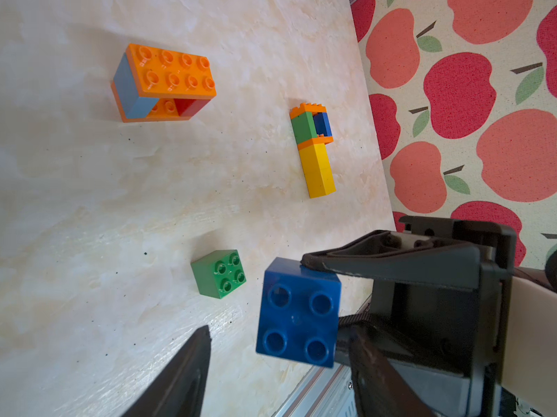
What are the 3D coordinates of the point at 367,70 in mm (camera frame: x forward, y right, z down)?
(697, 268, -390)

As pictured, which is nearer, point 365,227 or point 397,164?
point 365,227

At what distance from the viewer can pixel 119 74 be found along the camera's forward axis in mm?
184

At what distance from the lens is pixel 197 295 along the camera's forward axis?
0.769ft

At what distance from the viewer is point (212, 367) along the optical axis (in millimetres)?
236

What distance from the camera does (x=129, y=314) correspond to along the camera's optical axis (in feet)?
0.63

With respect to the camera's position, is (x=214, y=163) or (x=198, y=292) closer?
(x=198, y=292)

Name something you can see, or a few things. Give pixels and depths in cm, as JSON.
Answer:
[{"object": "orange-topped block", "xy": [163, 81], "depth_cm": 17.6}, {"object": "blue brick", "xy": [299, 313], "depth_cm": 9.2}, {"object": "loose green brick", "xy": [219, 273], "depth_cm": 20.8}]

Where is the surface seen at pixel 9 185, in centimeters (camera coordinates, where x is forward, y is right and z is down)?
(15.4, -17.7, -1.4)

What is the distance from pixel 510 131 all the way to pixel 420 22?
1.094ft

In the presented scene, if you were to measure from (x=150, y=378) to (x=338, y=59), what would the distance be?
617mm

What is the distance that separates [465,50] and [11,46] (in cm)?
77.4

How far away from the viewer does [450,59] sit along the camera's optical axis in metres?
0.56

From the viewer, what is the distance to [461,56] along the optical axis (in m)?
0.55

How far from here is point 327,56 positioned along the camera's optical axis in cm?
49.4

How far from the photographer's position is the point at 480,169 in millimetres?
562

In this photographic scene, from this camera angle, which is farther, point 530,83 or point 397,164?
point 397,164

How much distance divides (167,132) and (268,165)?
13.7 centimetres
